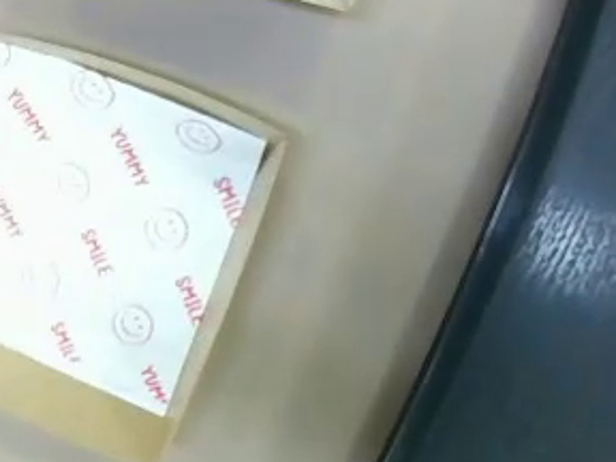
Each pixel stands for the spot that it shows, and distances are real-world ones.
1. How far is point x=116, y=13 away from point x=375, y=445? Reply in plain English.
The straight-line distance between point x=116, y=13 and point x=375, y=445 is 8.0 inches.
2. How far is point x=371, y=300 from where the picture was taken? Reply in plain English.
Point x=371, y=300 sits 11.9 inches from the camera.
3. How far away from the viewer does point x=71, y=54 sit? Reply in plain English.
The range from the camera to point x=71, y=54 is 11.0 inches.
4. Along the viewing direction, how far away is point x=116, y=13? Reply in plain English.
The camera sees point x=116, y=13 at a depth of 11.6 inches.
5. How far is point x=371, y=300 to point x=321, y=159? Reply in plain English.
The segment joining point x=371, y=300 and point x=321, y=159 has a length of 2.3 inches.
6. Can you estimate how far point x=142, y=172 is from point x=518, y=411? Reply in plain English.
The straight-line distance between point x=518, y=411 and point x=142, y=172 is 7.0 inches.
